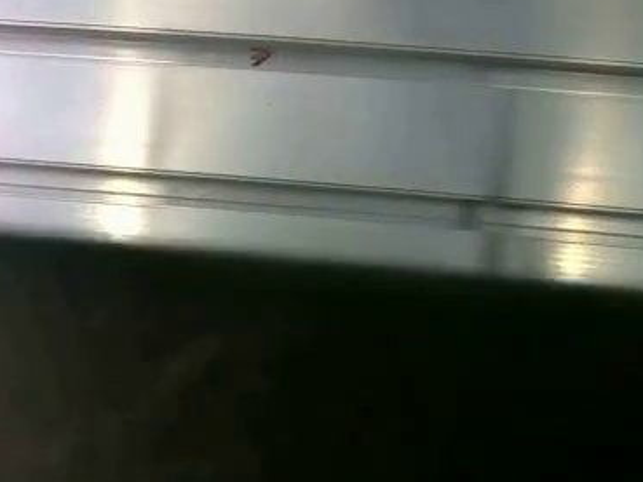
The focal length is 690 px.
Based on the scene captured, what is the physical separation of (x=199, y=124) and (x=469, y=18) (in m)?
0.083

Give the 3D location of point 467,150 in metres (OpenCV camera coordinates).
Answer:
(0.041, -0.025, 0.205)

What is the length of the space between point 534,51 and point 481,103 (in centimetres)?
2.0

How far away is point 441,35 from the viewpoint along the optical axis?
0.207 m

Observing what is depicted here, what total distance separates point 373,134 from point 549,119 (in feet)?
0.164

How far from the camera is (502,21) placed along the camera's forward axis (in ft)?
0.681

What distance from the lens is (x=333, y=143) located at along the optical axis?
0.671ft

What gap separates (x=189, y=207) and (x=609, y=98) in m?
0.124

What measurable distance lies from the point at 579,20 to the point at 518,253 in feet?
0.223

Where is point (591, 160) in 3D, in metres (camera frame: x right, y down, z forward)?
(0.076, -0.022, 0.205)

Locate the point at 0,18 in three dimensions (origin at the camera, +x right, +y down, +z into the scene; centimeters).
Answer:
(-9.5, -6.6, 20.4)

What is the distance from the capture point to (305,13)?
20.7 cm

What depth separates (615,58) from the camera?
20.7 centimetres

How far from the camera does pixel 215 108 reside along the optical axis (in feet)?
0.671

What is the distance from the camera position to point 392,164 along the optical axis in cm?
20.4

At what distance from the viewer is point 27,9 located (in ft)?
0.671

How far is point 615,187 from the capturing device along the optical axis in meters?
0.204

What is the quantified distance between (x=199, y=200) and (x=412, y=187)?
0.062m
